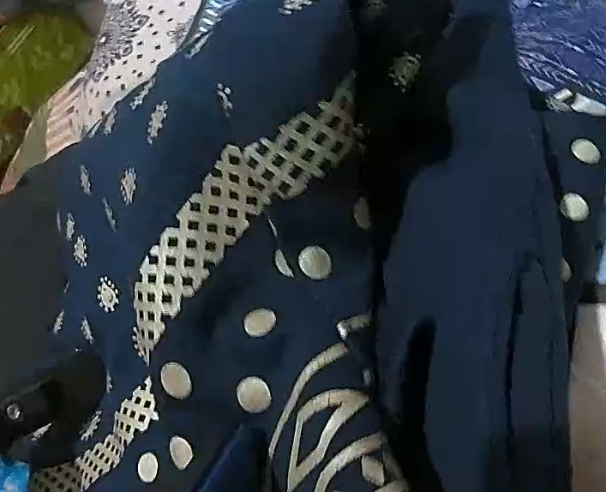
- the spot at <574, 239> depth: 5.3 inches.
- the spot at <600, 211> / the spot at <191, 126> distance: 4.6 inches.
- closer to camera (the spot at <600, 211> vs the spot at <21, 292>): The spot at <600, 211>.
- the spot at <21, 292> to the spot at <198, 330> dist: 11.9 inches.
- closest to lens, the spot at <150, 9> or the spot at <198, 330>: The spot at <198, 330>.
